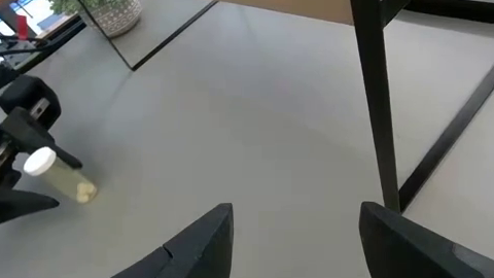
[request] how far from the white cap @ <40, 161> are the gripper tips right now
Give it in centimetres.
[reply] The white cap @ <40, 161> is 27.7 centimetres away.
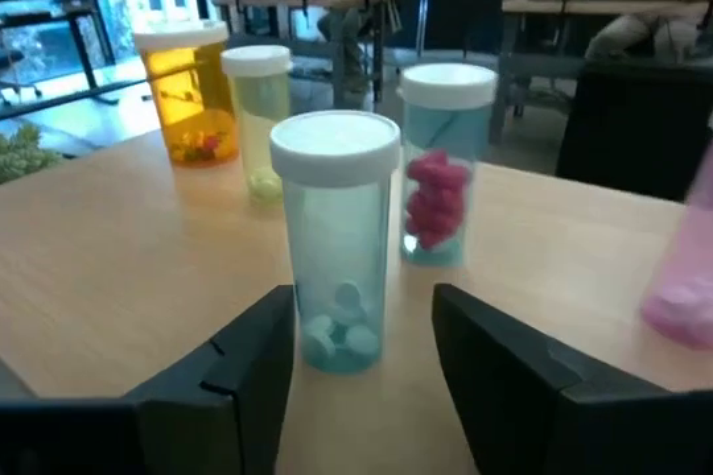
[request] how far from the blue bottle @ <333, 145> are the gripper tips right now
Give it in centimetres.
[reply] The blue bottle @ <333, 145> is 4.7 centimetres away.
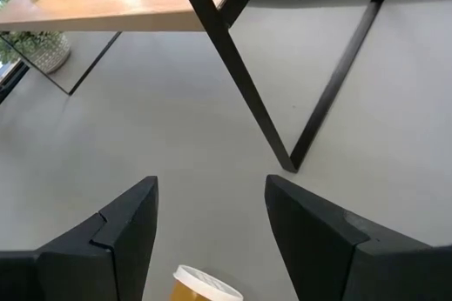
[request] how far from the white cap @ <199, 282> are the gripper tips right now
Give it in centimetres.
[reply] The white cap @ <199, 282> is 9.2 centimetres away.
